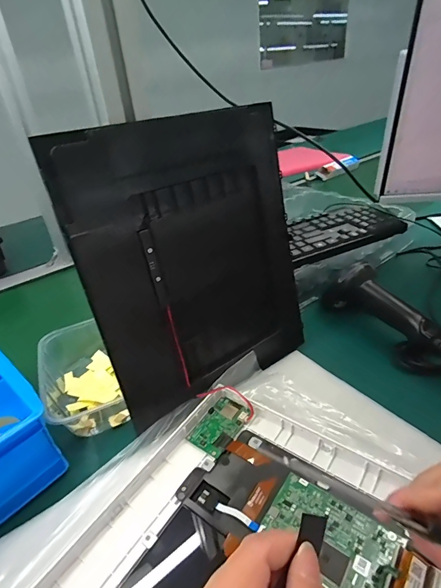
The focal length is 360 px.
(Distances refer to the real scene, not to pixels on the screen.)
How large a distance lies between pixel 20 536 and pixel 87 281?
0.721ft

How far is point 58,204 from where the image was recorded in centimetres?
27.5

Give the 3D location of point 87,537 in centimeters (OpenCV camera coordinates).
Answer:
(-10.5, 19.4, 28.5)

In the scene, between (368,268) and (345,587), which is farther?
(368,268)

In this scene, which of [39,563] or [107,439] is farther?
[107,439]

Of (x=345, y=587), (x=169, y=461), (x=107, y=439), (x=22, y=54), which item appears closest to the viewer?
(x=345, y=587)

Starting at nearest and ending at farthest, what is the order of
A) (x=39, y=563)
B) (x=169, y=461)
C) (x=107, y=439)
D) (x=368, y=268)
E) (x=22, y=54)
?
(x=39, y=563) < (x=169, y=461) < (x=107, y=439) < (x=368, y=268) < (x=22, y=54)

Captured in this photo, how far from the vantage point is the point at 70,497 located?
32.0cm

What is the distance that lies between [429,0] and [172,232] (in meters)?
0.481

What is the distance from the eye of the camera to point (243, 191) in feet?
1.235

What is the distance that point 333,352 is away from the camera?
0.478m

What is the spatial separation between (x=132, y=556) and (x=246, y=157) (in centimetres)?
37.2

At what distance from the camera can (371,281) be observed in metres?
0.486

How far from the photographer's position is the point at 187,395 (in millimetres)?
379

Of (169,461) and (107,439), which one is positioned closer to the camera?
(169,461)

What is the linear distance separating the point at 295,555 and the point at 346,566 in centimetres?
13.5

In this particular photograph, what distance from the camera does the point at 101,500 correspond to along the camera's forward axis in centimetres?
31.0

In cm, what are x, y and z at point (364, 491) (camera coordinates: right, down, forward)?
(12.1, 16.6, 30.3)

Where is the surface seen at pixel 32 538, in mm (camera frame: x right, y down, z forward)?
(-153, 199, 293)

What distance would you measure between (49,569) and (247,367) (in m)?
0.253

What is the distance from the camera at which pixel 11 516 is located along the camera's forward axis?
1.051ft

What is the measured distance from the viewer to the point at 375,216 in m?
0.616

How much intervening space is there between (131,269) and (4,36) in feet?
1.700
